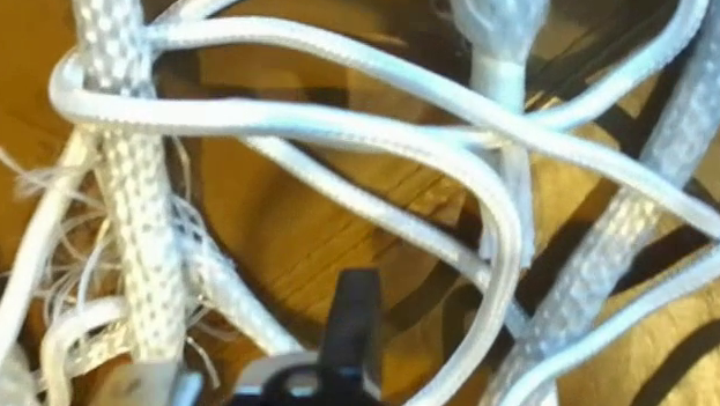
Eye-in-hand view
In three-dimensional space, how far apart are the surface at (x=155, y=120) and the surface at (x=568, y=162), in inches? 3.7 in.
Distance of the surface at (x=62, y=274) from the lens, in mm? 226 mm.
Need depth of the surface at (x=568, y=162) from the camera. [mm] 195 mm.
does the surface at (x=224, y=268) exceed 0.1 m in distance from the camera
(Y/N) Y.
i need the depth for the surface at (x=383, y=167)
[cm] 21.0 cm.
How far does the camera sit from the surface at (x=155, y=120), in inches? 7.6 in.
